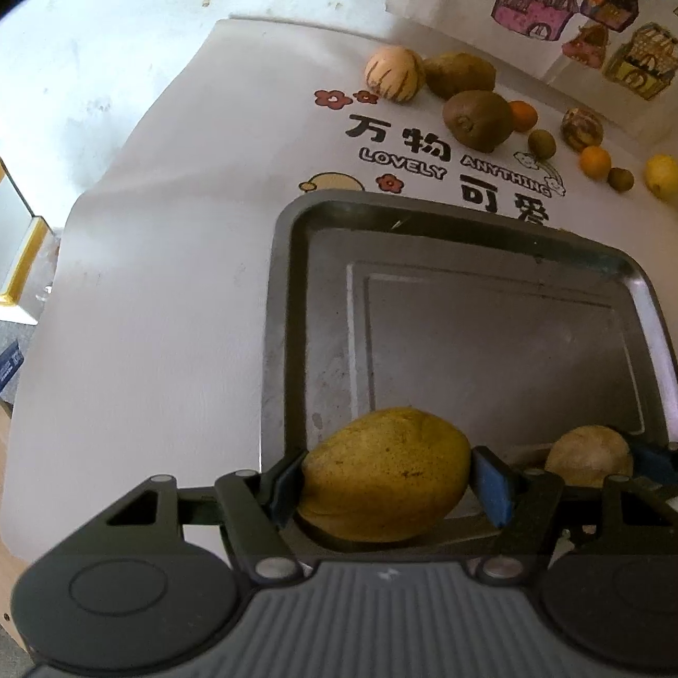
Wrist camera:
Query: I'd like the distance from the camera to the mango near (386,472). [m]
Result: 0.122
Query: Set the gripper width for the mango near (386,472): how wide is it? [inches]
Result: 2.3
